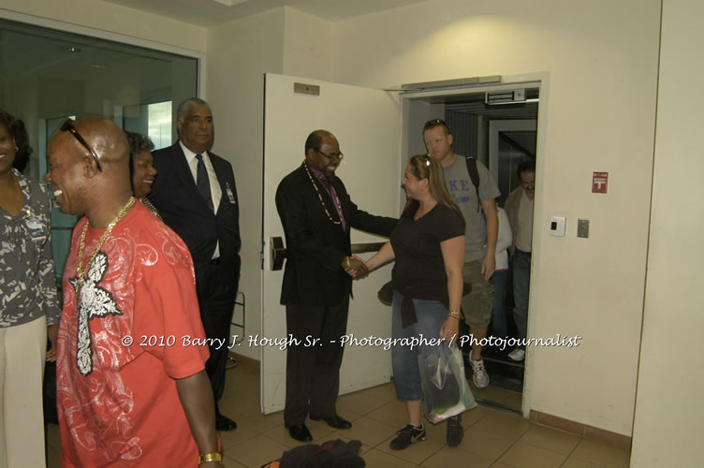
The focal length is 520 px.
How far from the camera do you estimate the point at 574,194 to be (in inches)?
121

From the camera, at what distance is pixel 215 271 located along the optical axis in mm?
2893

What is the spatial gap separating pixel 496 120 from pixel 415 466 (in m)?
4.46

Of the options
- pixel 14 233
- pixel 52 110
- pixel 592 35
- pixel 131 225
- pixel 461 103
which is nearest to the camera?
pixel 131 225

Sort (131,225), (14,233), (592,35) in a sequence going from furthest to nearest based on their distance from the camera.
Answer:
(592,35) > (14,233) > (131,225)

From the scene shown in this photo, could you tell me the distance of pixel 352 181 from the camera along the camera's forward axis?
357 centimetres

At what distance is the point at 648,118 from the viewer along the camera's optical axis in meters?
2.81

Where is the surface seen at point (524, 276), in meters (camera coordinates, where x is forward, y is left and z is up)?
(4.12, -1.37, -0.34)

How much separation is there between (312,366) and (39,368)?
1444 mm

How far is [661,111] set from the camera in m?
2.27

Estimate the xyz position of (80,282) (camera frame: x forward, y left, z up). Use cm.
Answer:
(123, 64, -11)

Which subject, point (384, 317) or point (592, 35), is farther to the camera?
point (384, 317)

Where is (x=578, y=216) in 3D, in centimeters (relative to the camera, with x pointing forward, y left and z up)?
(307, -134, 10)

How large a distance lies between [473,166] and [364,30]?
4.65 feet

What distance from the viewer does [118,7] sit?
150 inches

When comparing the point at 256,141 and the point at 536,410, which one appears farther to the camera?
the point at 256,141

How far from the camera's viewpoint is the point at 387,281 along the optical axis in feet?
12.5

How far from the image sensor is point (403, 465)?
8.93 feet

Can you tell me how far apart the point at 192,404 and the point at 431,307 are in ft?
5.67

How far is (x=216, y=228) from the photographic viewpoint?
2857 millimetres

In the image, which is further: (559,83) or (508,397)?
(508,397)

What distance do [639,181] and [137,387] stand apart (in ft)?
9.00

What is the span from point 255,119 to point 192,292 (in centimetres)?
303
